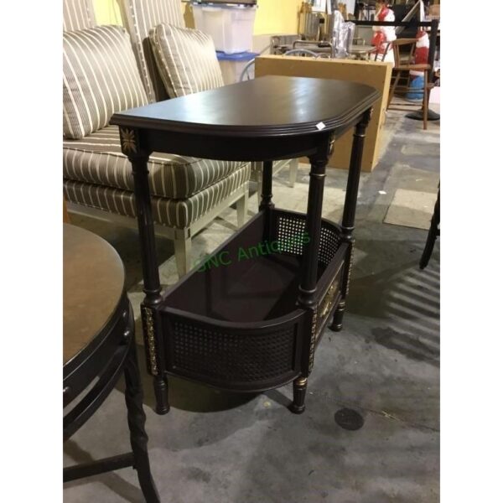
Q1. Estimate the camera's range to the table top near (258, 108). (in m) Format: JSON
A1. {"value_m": 1.53}

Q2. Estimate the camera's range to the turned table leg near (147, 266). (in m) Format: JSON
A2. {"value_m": 1.60}

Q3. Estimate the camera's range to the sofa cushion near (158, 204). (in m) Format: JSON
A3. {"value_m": 2.07}

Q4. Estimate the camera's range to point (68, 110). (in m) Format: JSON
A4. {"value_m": 2.17}

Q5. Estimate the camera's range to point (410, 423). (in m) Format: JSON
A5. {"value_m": 1.74}

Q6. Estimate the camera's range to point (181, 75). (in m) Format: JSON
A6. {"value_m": 2.55}

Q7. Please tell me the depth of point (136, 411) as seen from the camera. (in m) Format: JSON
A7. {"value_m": 1.41}

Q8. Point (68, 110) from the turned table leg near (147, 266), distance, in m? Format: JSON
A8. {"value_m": 0.84}

